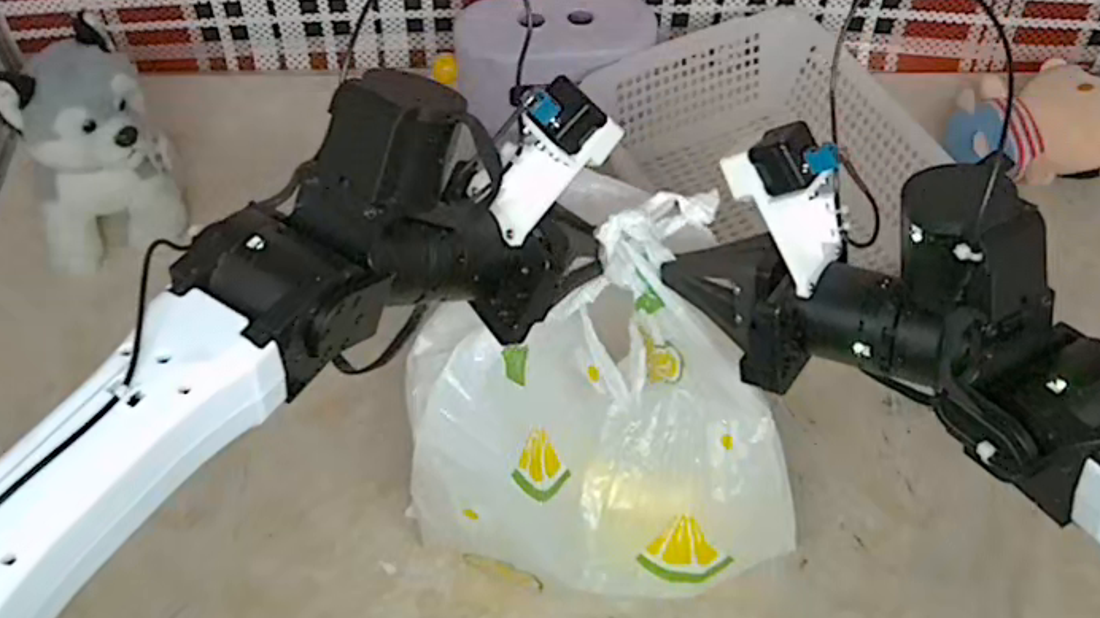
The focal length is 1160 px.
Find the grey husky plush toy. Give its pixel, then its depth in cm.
(110, 175), 101.4 cm
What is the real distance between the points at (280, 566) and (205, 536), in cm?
6.4
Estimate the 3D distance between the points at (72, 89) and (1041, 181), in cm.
87.1
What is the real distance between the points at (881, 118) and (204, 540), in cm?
69.7
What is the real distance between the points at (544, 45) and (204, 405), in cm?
70.3
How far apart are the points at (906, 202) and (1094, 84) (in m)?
0.633
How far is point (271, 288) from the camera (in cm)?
53.2
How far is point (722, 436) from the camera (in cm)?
83.0
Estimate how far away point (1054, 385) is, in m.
0.566
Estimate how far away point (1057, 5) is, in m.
1.218
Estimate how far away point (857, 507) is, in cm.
93.1
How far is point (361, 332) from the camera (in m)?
0.575
